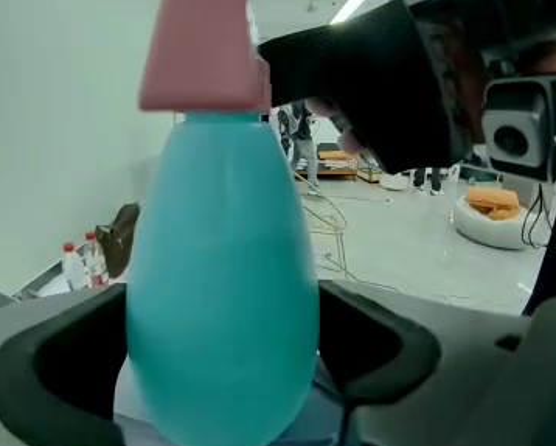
What distance is point (x=312, y=6) from the camera at (metres)? Digits only.
Answer: 2.615
Camera-to-point (x=345, y=184) range (metres)? Digits only.
Answer: 4.364
From the camera, how far is point (x=213, y=286) (metres)? Digits only.
Answer: 0.074
Find the distance between point (x=345, y=191) and point (x=213, y=286). Answer in metres. Digits only.
Answer: 4.026
Tell me the distance from the camera to point (x=277, y=260). Answer in metres. Digits only.
Answer: 0.083
